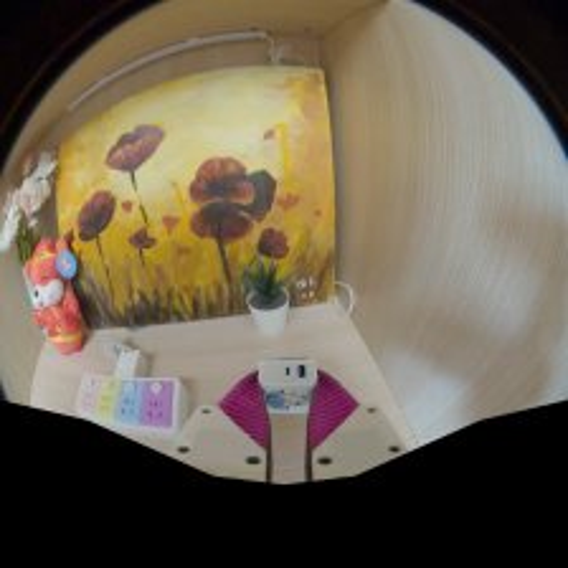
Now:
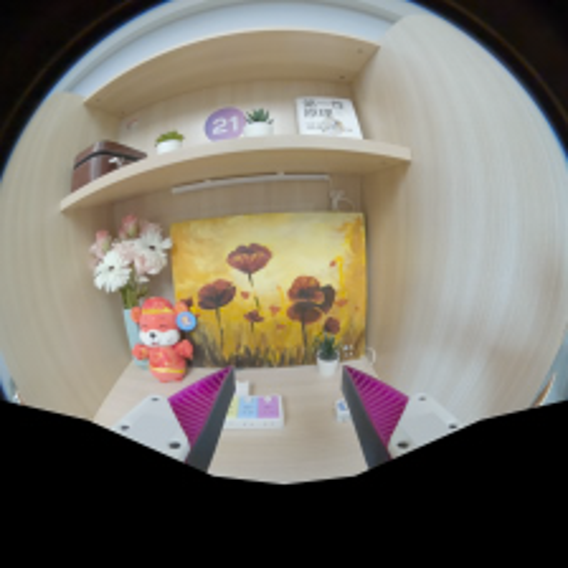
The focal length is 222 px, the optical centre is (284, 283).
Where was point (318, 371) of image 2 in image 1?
[255, 326]
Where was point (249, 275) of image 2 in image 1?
[132, 173]
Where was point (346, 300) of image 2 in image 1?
[296, 198]
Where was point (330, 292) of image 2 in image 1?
[266, 184]
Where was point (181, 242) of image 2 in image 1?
[65, 159]
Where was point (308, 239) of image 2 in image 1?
[224, 102]
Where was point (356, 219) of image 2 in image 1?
[310, 75]
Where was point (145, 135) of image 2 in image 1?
out of view
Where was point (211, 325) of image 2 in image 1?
[96, 264]
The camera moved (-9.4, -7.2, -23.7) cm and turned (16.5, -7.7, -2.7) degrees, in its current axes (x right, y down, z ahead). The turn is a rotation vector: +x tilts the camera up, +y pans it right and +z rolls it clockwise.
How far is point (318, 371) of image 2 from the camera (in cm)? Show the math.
In image 1: (255, 326)
Lens distortion: too large to triangulate
Estimated depth ≈ 54.9 cm
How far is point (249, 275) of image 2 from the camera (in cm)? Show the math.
In image 1: (132, 173)
Lens distortion: too large to triangulate
Estimated depth ≈ 53.1 cm
